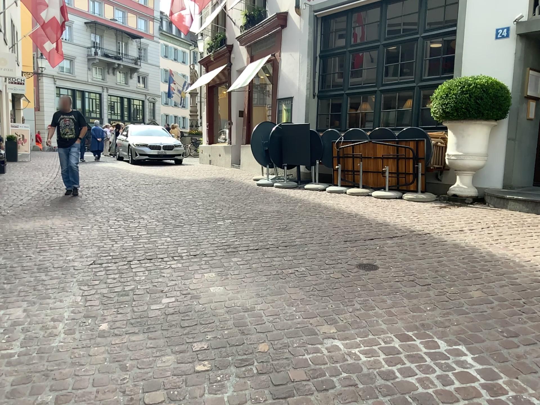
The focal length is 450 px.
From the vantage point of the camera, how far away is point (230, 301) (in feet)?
10.1

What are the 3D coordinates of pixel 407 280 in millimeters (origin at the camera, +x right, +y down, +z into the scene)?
(1063, 584, 3371)

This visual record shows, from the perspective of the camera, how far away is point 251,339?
2555mm

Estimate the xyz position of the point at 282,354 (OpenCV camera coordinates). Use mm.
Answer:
(91, 807, 2389)

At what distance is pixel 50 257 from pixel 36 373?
6.78 feet

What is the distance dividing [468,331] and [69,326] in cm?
237

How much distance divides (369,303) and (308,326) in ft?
1.75

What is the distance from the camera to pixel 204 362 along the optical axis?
2334 mm

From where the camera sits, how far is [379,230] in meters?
4.88

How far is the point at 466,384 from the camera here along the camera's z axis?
6.91 ft

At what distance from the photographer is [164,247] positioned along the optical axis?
174 inches

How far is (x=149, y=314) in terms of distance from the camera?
9.56 feet

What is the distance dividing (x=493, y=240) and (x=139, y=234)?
12.0ft

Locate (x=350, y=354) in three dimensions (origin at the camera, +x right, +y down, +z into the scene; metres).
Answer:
(0.45, 0.80, 2.37)

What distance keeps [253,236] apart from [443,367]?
2728mm

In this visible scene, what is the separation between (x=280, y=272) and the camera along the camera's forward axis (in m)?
3.63

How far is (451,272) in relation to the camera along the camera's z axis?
3.52m

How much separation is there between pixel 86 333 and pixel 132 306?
421 millimetres
